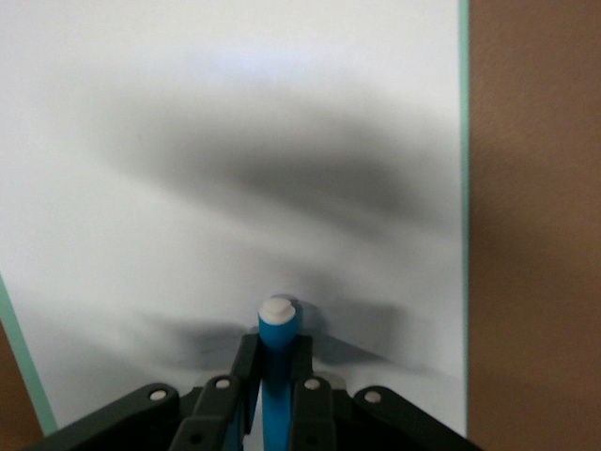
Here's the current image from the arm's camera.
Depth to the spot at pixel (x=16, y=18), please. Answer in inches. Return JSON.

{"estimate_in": 5.5}

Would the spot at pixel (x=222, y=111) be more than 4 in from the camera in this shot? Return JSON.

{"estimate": true}

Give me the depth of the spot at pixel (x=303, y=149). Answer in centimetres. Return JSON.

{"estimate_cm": 14.3}

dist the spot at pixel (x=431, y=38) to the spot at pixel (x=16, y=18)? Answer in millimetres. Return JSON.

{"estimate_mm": 157}

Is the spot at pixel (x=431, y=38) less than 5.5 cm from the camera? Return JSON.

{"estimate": false}

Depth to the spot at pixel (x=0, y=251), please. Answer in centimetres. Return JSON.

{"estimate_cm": 16.7}

